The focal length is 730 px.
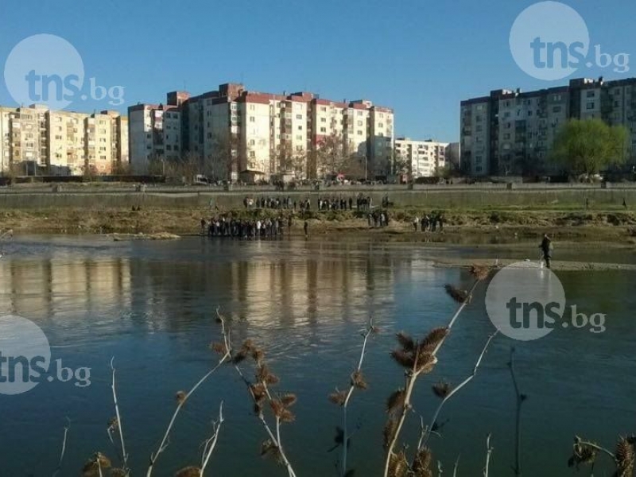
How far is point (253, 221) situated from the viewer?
168ft

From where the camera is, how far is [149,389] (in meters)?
9.85

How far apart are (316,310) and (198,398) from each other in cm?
718

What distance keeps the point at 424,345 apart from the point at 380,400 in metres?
6.31

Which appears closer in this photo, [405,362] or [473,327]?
[405,362]

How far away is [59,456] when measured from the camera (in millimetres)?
7430

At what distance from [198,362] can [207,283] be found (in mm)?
10719

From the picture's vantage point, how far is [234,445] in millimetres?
7703

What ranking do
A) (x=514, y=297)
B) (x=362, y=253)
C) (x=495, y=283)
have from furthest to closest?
(x=362, y=253) → (x=495, y=283) → (x=514, y=297)

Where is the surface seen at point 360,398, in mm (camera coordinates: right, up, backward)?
(544, -2050, -9336)

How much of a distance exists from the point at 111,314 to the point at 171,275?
8324 mm

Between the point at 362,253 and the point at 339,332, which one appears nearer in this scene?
the point at 339,332

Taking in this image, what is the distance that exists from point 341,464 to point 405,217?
52.8 meters

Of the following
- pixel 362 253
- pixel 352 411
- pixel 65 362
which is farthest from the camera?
pixel 362 253

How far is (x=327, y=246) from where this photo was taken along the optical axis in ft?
127

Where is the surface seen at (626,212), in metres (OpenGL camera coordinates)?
(23.00, 1.92, -54.31)

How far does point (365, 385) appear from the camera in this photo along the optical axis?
3926mm

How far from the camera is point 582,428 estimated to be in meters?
8.39

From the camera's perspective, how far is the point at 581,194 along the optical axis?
213 feet

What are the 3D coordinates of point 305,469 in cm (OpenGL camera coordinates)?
(-12, -224, -707)

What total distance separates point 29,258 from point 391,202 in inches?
1511

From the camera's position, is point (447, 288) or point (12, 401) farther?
point (12, 401)

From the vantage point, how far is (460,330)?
46.4ft
